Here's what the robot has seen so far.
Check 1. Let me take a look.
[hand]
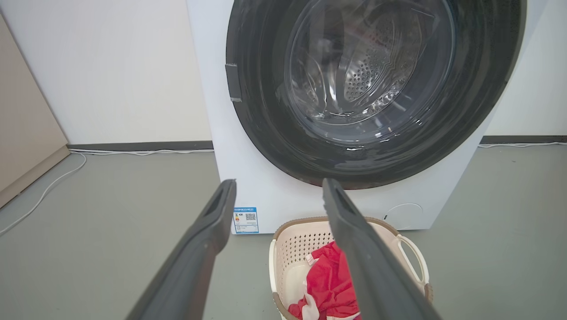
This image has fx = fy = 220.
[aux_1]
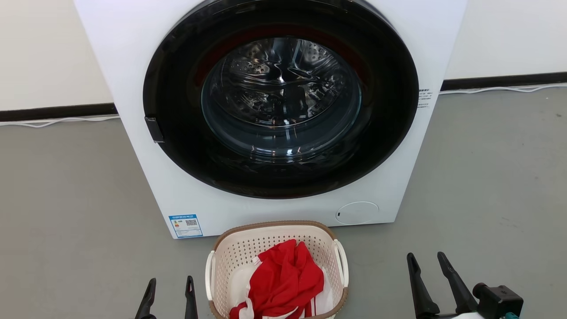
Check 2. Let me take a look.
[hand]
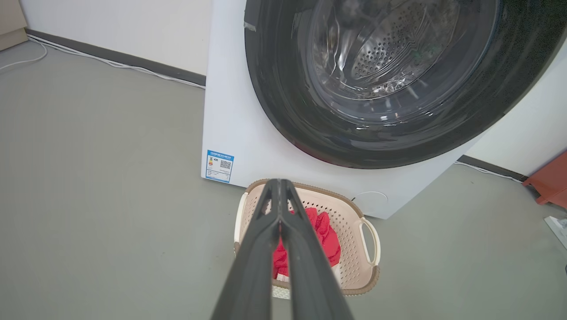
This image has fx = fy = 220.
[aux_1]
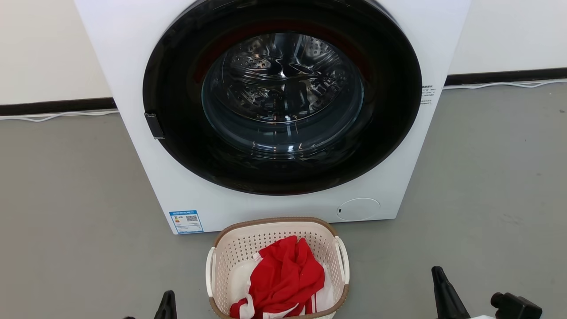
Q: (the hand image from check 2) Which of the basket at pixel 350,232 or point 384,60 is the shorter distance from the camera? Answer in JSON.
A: {"result": "point 384,60"}
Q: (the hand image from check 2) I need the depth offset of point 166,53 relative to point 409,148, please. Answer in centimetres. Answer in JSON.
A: {"result_cm": 52}
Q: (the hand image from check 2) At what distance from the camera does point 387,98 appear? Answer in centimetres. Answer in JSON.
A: {"result_cm": 45}
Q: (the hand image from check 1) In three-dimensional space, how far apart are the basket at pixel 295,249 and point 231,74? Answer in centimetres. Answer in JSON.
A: {"result_cm": 43}
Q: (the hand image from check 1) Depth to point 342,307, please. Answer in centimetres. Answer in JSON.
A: {"result_cm": 41}
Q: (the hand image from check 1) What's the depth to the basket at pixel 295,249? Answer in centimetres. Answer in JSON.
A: {"result_cm": 54}
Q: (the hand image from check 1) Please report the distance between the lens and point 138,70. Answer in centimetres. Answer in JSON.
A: {"result_cm": 91}
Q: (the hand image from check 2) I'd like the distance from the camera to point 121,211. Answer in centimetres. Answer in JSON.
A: {"result_cm": 51}
